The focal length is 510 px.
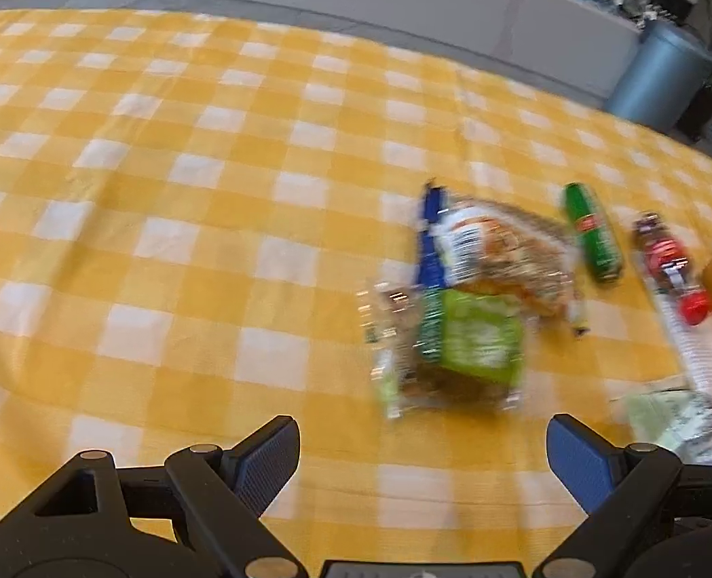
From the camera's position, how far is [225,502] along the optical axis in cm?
7.9

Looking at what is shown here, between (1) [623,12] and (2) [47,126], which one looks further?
(1) [623,12]

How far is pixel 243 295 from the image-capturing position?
0.222 meters

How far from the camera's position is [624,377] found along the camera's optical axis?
241mm

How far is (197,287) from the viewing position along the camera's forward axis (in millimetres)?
220

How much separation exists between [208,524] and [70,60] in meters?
0.378

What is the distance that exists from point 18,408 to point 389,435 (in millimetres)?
152

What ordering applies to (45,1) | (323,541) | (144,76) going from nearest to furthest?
(323,541), (144,76), (45,1)

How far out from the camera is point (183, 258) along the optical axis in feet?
0.748

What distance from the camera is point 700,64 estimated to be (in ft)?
3.750

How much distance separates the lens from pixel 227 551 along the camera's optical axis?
65mm

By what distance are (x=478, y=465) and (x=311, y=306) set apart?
101 mm

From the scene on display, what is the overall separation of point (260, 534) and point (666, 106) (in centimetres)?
166.0

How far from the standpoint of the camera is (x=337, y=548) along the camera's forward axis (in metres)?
0.163

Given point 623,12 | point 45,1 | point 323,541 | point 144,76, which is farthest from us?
point 623,12

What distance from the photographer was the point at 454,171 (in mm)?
317

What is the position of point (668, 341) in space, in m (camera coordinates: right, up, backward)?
(0.190, -0.032, -0.266)

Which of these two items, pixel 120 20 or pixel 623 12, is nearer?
pixel 120 20

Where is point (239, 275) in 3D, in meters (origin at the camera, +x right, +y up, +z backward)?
(-0.054, 0.006, -0.229)

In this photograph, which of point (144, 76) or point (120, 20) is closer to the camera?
point (144, 76)

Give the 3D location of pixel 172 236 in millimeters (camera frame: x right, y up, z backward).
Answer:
(-90, 26, -235)

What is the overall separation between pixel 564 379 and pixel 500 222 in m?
0.084

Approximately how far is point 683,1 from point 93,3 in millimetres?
2009
